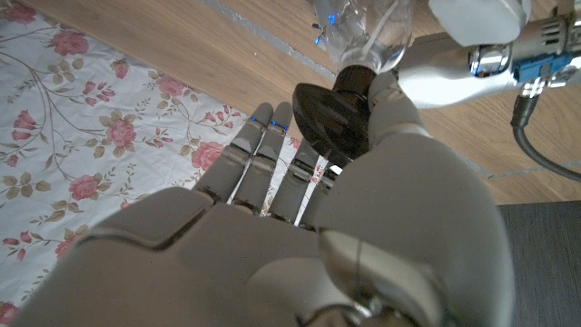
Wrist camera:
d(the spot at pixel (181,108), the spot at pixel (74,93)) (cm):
20.6
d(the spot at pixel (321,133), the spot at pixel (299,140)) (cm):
53.6
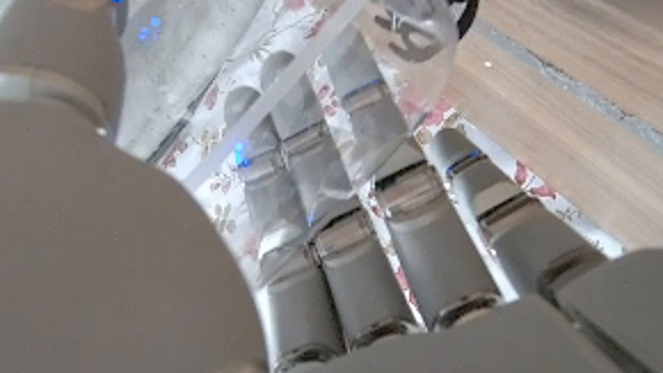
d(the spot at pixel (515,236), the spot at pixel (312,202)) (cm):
5.0
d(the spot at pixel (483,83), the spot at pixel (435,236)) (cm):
29.0
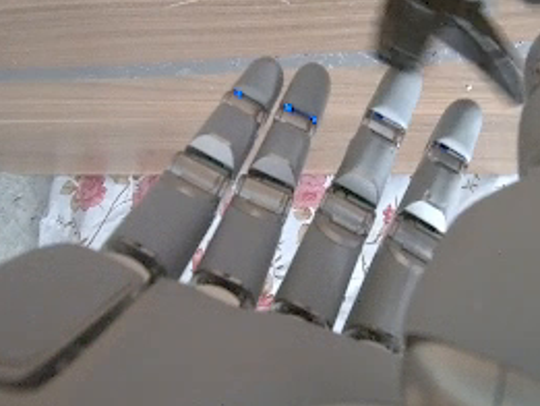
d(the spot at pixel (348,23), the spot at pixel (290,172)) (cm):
17.0
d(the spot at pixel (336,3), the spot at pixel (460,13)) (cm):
14.5
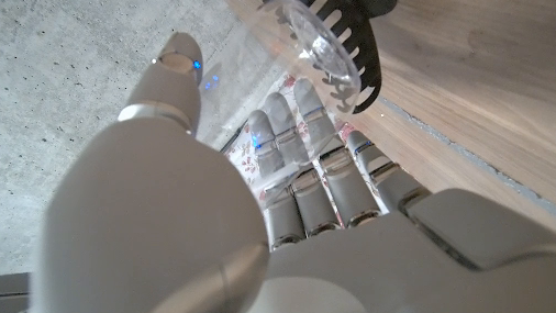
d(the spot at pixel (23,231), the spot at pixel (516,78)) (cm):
116.0
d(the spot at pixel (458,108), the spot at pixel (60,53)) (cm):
80.6
